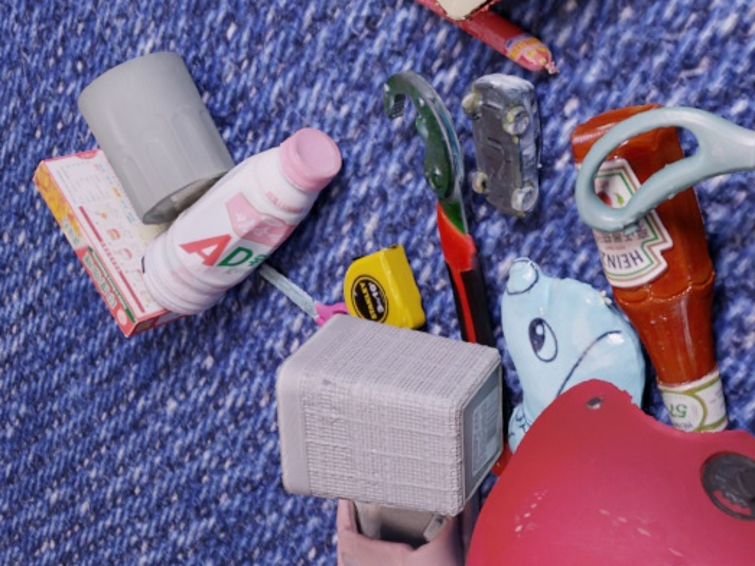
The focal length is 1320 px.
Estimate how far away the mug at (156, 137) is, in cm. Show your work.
Edge pixels: (119, 64), (193, 203)
True size ~ 11.8 cm
Size in the image = sqrt((193 - 119)**2 + (203 - 64)**2) = 157 px
Distance = focal length * true size / size in the image = 1320 * 11.8 / 157 = 99.2 cm
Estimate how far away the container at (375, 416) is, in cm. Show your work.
Edge pixels: (276, 416), (503, 416)
True size ~ 13.8 cm
Size in the image = 503 - 276 = 227 px
Distance = focal length * true size / size in the image = 1320 * 13.8 / 227 = 80.2 cm
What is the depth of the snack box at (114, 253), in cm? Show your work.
Edge pixels: (67, 155), (168, 323)
True size ~ 15.3 cm
Size in the image = sqrt((168 - 67)**2 + (323 - 155)**2) = 196 px
Distance = focal length * true size / size in the image = 1320 * 15.3 / 196 = 103.0 cm
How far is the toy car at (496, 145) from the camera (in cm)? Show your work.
Edge pixels: (495, 73), (514, 217)
True size ~ 8.6 cm
Size in the image = sqrt((514 - 495)**2 + (217 - 73)**2) = 145 px
Distance = focal length * true size / size in the image = 1320 * 8.6 / 145 = 78.3 cm
